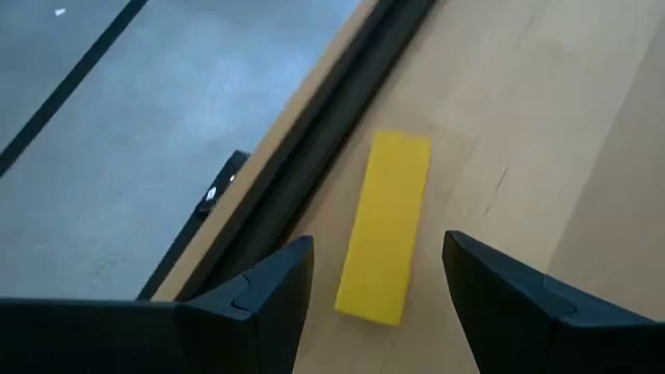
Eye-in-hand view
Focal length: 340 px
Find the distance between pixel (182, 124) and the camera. about 112.9 cm
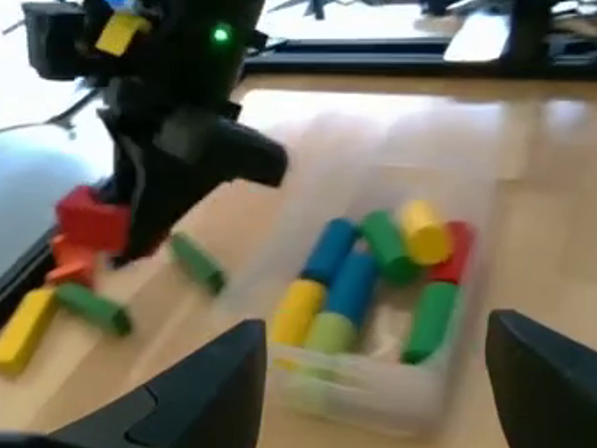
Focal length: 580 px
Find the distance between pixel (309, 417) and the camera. about 37.0 cm
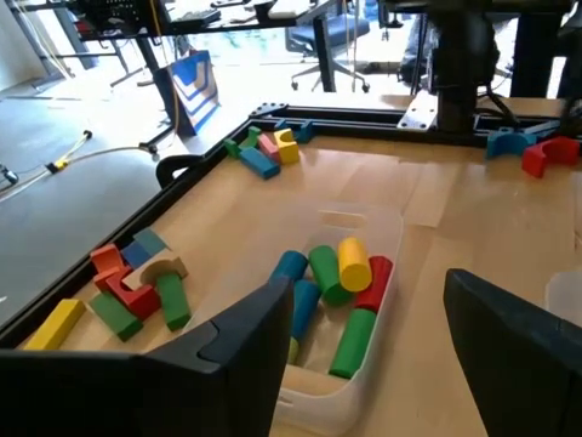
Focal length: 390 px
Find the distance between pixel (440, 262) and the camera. about 40.9 cm
